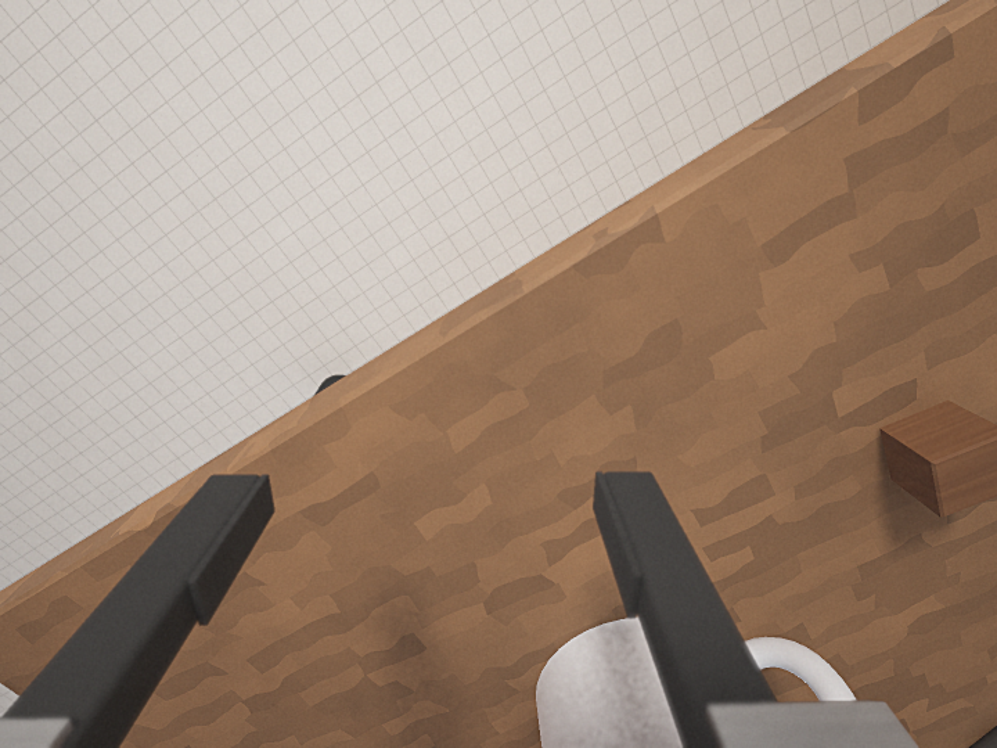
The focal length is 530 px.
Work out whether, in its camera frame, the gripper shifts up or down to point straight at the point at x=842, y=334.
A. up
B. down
A
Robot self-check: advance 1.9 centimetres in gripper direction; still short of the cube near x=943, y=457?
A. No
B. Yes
B
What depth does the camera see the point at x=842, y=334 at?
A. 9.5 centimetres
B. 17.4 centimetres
B
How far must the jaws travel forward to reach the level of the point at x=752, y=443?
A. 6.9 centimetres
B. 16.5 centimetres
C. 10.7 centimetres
A
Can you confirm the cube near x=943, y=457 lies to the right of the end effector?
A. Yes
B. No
A
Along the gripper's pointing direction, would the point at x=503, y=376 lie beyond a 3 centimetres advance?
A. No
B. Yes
B
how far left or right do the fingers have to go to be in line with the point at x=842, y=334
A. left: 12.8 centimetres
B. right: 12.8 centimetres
B
